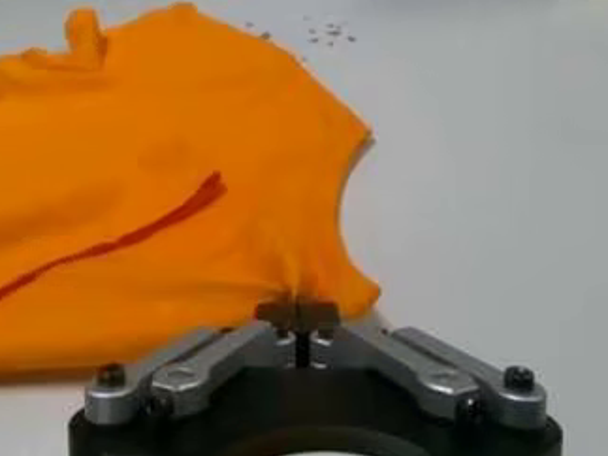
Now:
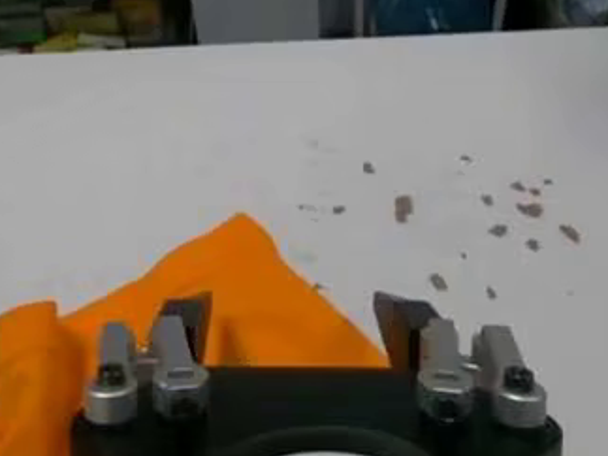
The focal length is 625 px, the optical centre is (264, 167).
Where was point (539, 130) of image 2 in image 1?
[351, 6]
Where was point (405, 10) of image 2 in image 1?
hidden
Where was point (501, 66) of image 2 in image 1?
out of view
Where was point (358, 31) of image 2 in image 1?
hidden
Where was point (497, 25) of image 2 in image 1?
hidden
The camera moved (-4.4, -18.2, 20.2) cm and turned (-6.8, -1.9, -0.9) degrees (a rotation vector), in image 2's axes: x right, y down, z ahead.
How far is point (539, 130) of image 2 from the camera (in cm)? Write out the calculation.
Match in image 1: (351, 6)
Lens distortion: small
With the camera's turn undone = (351, 6) rotated by (6.8, 1.9, 0.9) degrees = (379, -75)
Shift in y = -75 - 130 = -205 px
Pixels from centre = -75 - 167 = -242 px
Depth = (focal length × move down - pixels from centre × move ahead) / shift = (625 × (-18.2) - (-242) × 20.2) / (-205) = (-11375 - (-4888.4)) / (-205) = -6486.6 / (-205) = 31.6 cm
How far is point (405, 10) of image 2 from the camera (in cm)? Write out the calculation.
Match in image 1: hidden, so can't triangulate
Depth ≈ 145.5 cm
